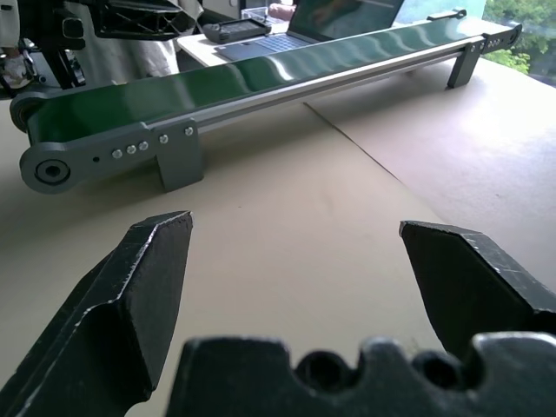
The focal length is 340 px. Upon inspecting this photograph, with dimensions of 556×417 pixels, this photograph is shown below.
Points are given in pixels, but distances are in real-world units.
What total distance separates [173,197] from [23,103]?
0.428ft

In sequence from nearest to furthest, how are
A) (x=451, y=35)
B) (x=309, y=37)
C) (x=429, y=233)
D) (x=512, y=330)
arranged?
1. (x=512, y=330)
2. (x=429, y=233)
3. (x=451, y=35)
4. (x=309, y=37)

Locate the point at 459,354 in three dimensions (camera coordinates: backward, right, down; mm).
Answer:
(-75, 40, 32)

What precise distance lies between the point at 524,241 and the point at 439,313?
0.22m

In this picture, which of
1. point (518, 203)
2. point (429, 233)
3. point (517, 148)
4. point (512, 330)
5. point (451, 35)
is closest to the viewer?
point (512, 330)

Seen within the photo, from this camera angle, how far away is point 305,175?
317 millimetres

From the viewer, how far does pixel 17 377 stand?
0.05 m

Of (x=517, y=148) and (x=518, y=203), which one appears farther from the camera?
(x=517, y=148)

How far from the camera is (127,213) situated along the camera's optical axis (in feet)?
0.89

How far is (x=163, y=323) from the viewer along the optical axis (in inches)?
2.91

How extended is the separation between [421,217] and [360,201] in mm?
49

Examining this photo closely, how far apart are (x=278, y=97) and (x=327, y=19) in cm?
56.5

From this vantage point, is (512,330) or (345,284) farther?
(345,284)

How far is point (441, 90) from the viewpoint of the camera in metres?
0.45

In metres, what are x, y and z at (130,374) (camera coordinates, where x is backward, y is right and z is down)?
(-0.064, -0.027, 0.031)

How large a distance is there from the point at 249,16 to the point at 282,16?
108 millimetres

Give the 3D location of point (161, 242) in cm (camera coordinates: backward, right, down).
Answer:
(-7.6, -2.5, 0.8)

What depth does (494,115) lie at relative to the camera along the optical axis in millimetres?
405

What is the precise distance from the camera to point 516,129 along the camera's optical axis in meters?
0.38

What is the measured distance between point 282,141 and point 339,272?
0.582 ft

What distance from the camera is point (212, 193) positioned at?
11.54 inches

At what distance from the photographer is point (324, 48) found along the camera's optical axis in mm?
380

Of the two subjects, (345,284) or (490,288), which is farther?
(345,284)
